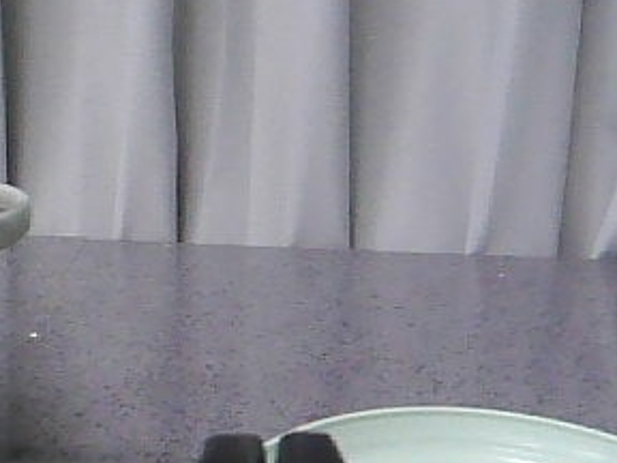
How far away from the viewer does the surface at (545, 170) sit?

Approximately 77.2 centimetres.

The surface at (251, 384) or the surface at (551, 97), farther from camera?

The surface at (551, 97).

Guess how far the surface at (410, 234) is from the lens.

Approximately 79.0 centimetres.

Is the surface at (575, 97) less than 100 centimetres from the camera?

Yes.

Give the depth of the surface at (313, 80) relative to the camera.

Approximately 74.3 centimetres.

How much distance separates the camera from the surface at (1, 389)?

Approximately 51.1 centimetres.

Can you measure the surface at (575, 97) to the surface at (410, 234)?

Approximately 15.2 centimetres.

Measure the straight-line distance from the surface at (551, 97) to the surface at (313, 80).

Approximately 16.8 centimetres.

